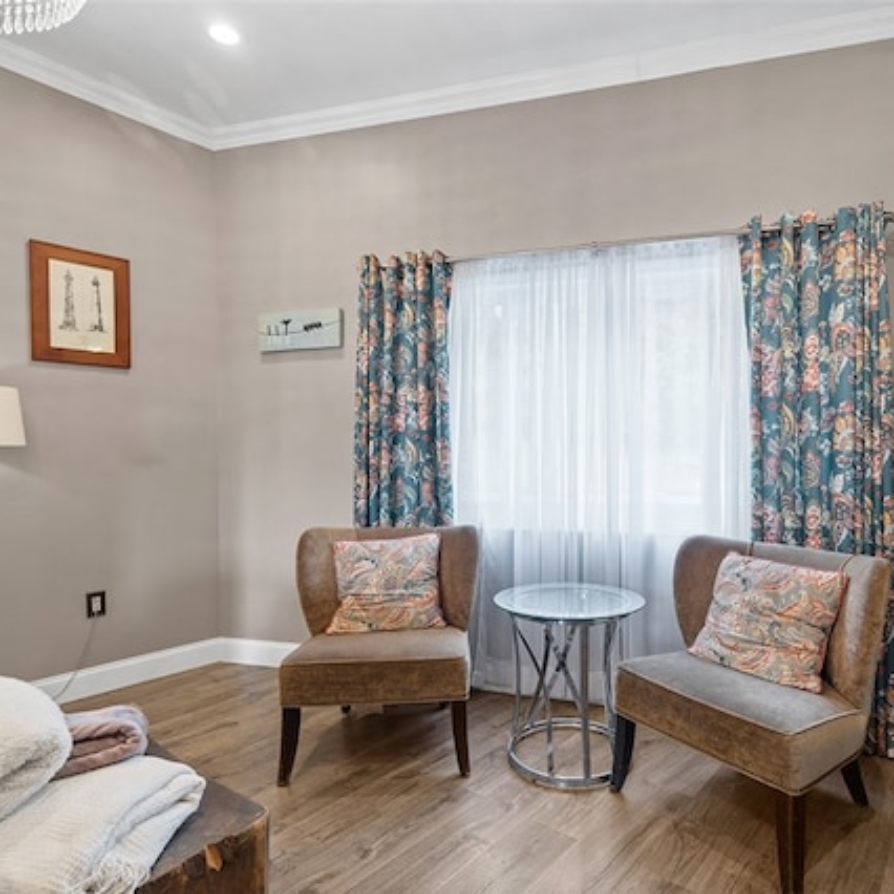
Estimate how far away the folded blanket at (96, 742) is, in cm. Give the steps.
Opposite edges: (55, 777), (143, 713)
Real size ≈ 22.5 cm
Apparent size = √((143 - 55)² + (777 - 713)²) = 109 px
Focal length ≈ 710 px
Depth = focal length × real size / apparent size = 710 × 22.5 / 109 = 146.6 cm
